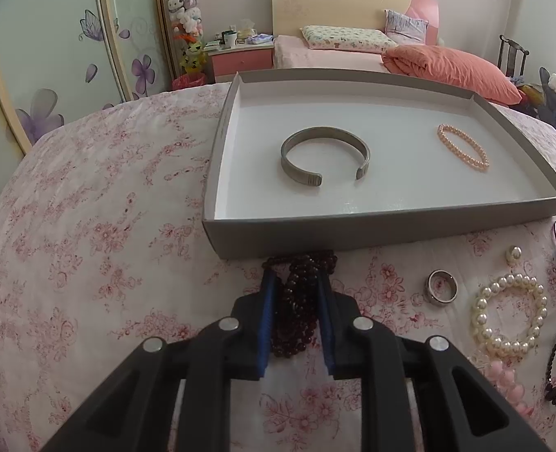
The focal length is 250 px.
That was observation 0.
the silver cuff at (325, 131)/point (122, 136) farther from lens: Point (122, 136)
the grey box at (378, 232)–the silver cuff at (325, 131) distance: 11 cm
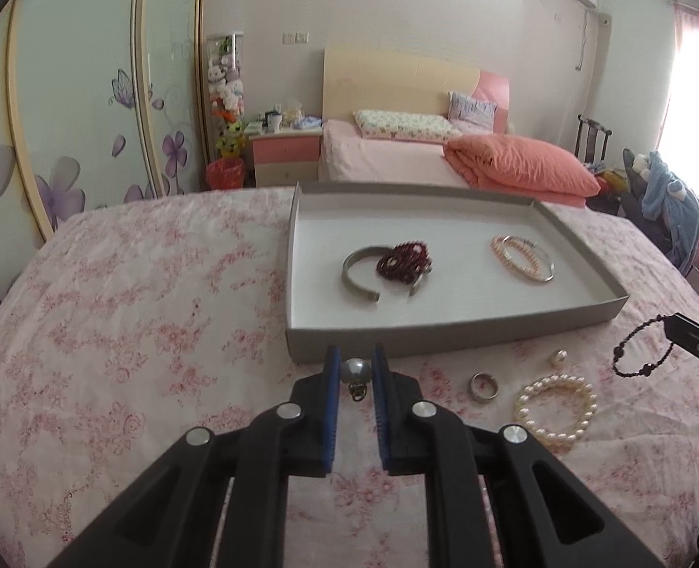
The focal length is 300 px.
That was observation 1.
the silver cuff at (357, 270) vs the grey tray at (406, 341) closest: The grey tray
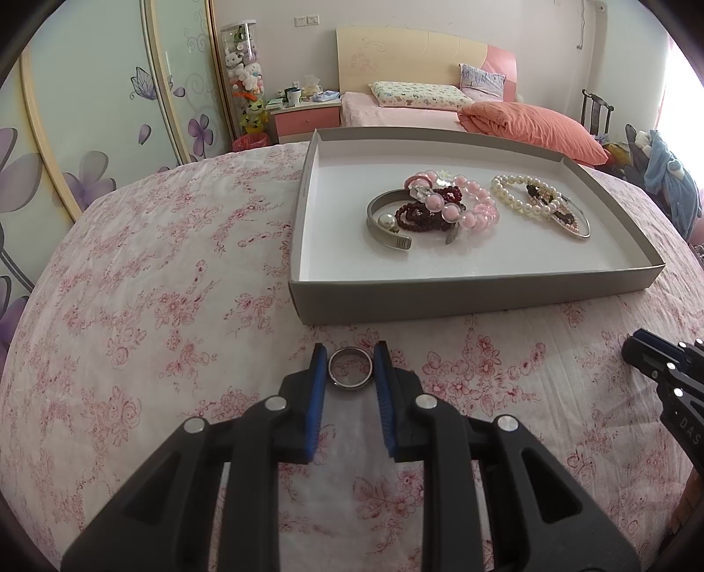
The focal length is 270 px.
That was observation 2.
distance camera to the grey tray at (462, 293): 12 cm
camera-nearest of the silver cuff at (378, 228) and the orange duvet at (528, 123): The silver cuff
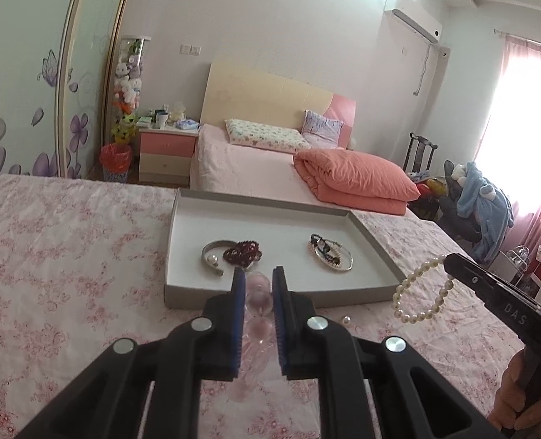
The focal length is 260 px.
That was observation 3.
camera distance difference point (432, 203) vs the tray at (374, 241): 175 cm
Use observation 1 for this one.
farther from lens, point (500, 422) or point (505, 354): Point (505, 354)
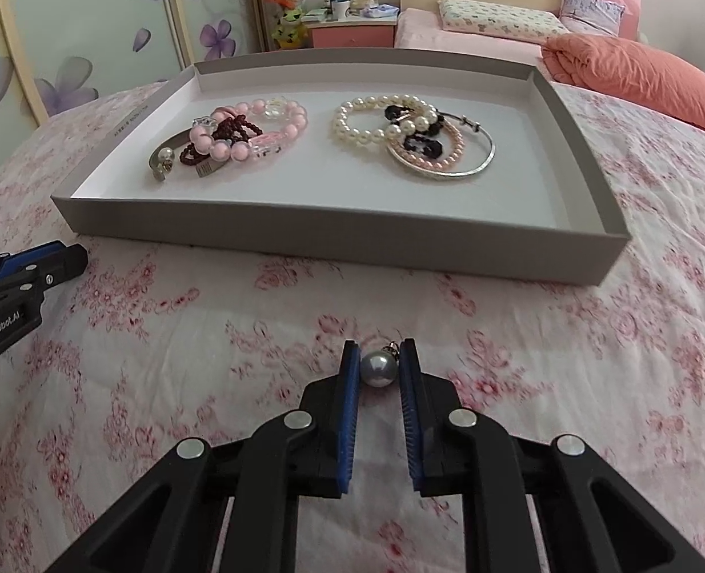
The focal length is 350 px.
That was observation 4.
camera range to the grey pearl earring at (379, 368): 12 cm
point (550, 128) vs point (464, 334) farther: Point (550, 128)
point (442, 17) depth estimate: 128 cm
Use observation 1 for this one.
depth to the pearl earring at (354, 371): 12 cm
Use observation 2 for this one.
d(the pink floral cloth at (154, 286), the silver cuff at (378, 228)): 17 cm
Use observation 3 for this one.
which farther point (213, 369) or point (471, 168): Point (471, 168)
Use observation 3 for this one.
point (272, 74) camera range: 199 cm
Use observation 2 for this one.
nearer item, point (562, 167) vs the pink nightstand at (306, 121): Point (562, 167)
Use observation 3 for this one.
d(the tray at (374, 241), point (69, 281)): 45 cm
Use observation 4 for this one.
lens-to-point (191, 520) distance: 5 cm
